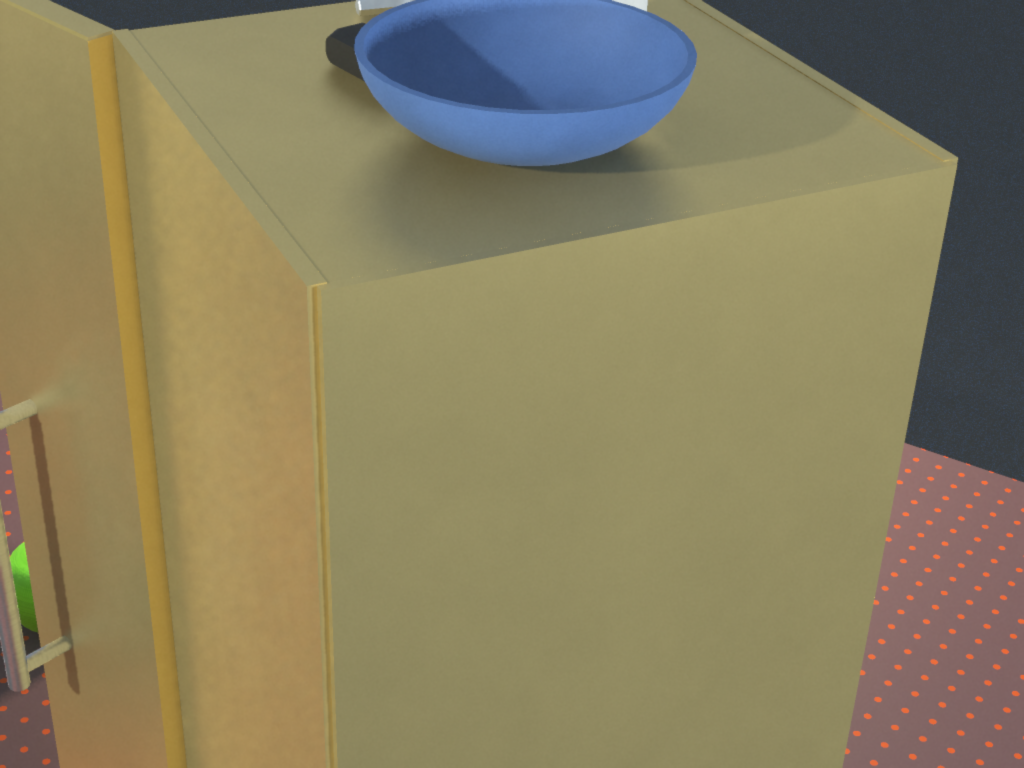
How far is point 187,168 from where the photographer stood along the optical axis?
0.575 metres

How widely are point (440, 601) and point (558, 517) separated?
4.9 centimetres

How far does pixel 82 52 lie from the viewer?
63.9 cm

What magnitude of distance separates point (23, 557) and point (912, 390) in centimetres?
73.8

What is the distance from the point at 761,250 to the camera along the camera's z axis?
0.540 m

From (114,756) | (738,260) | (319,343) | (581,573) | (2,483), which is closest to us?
(319,343)

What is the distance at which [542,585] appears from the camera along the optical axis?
0.573 meters

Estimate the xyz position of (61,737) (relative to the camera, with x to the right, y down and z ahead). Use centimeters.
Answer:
(-25.1, 19.7, 92.6)

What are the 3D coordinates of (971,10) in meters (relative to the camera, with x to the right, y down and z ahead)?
(1.222, -0.993, 4.417)

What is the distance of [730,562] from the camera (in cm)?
61.1

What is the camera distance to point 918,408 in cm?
275.2

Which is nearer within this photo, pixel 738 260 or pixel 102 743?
pixel 738 260

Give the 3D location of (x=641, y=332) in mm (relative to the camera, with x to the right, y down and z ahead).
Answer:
(42, -17, 535)

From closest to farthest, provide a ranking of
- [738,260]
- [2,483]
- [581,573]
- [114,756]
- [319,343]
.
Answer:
[319,343]
[738,260]
[581,573]
[114,756]
[2,483]

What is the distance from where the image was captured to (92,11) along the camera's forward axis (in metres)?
4.204

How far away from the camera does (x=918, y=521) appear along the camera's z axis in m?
1.328

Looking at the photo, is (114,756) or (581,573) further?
(114,756)

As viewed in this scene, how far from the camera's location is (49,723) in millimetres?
1107

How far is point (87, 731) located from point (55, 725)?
3.9cm

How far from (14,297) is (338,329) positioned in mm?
330

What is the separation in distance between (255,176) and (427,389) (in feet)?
0.306

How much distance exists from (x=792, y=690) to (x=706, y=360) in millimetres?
180
